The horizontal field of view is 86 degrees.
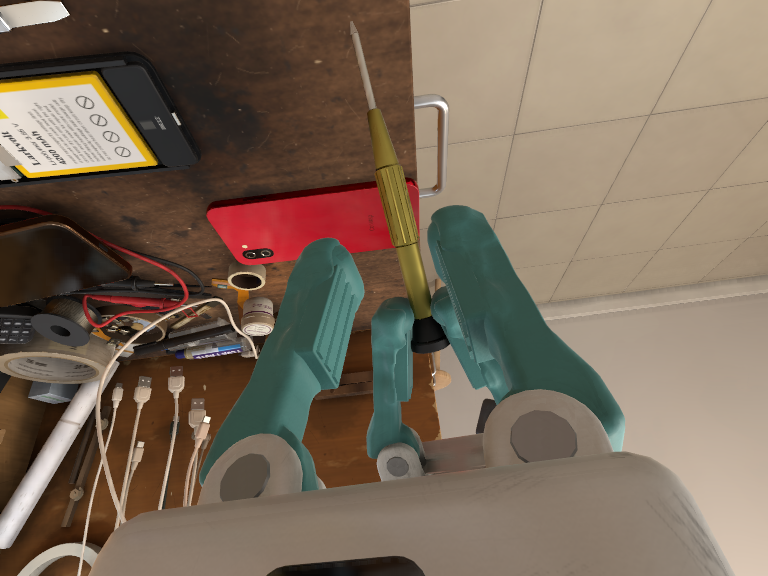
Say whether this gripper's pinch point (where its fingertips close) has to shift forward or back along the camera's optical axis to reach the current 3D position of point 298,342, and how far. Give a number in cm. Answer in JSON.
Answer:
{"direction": "back", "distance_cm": 2.8}

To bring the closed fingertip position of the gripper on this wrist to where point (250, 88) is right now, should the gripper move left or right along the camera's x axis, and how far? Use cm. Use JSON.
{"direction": "left", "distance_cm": 7.6}

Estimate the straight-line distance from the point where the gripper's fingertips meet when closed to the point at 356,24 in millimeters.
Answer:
146

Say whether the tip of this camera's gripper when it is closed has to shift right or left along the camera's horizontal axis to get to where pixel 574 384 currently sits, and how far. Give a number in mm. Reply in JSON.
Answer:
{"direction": "right", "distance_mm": 29}

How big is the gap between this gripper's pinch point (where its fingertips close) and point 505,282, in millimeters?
40

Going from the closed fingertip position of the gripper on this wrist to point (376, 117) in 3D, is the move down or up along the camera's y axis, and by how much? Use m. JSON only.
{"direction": "up", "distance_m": 0.053}

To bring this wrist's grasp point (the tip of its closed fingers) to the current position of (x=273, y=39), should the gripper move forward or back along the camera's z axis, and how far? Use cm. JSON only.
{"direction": "forward", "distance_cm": 8.3}

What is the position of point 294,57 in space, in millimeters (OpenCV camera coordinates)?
(-47, -120, 215)

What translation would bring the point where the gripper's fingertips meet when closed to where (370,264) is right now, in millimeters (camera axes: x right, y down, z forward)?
(-16, -13, 269)

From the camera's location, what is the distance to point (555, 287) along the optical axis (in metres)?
2.138

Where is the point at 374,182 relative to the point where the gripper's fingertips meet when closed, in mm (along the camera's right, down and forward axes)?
(-10, -66, 173)

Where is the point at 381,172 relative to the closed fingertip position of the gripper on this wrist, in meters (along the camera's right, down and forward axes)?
(-0.004, -0.033, 0.030)

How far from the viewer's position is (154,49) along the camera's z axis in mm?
205

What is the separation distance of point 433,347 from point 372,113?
0.091 meters

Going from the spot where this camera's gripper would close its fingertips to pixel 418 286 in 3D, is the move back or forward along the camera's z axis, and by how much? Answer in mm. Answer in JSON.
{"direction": "forward", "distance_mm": 38}

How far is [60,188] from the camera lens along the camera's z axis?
10.86 inches

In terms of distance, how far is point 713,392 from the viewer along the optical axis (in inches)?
78.42

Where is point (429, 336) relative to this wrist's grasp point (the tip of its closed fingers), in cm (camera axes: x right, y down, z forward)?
(1.5, 2.9, 3.9)
